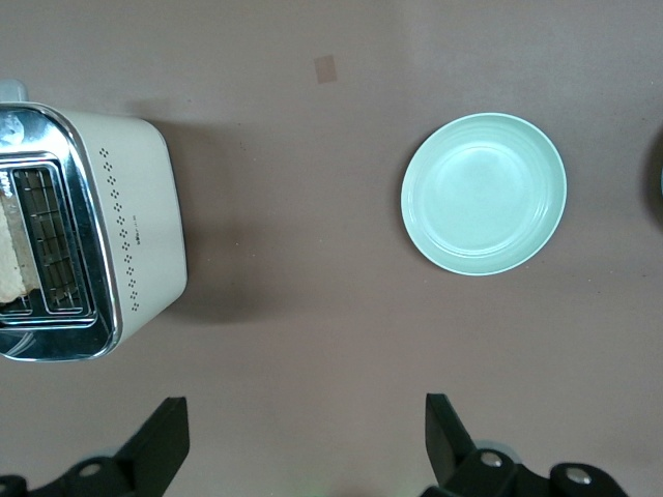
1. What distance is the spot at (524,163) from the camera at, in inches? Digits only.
19.3
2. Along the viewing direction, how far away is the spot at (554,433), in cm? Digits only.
59.0
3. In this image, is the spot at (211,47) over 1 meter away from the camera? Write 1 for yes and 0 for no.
0
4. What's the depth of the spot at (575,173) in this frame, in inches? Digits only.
19.6
